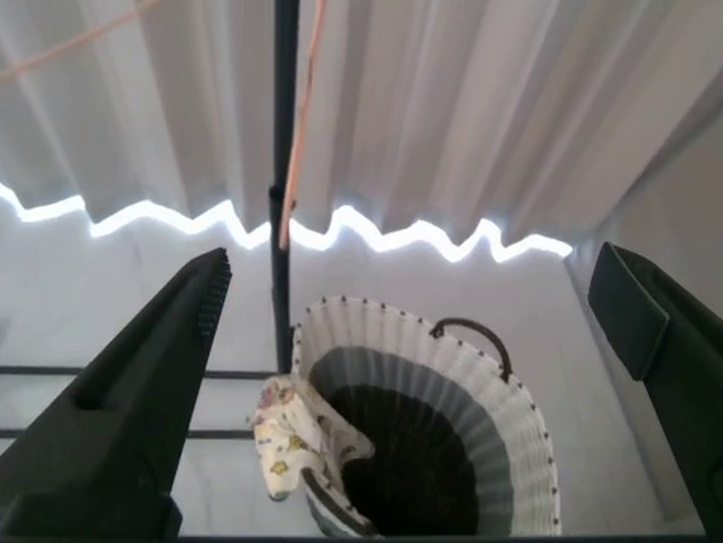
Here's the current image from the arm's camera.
Query: What's the z-distance of pixel (442, 240) from the camera?
Result: 1.5 m
Query: Is pixel (645, 486) or pixel (677, 53) the nearer one?
Result: pixel (677, 53)
Query: i need the depth for pixel (577, 205)
Result: 1.4 m
Query: Of the two, pixel (693, 125) and pixel (616, 421), which one is farther back?
Result: pixel (616, 421)
Query: Find the distance between pixel (433, 166) and the camera.
Result: 1.3 m
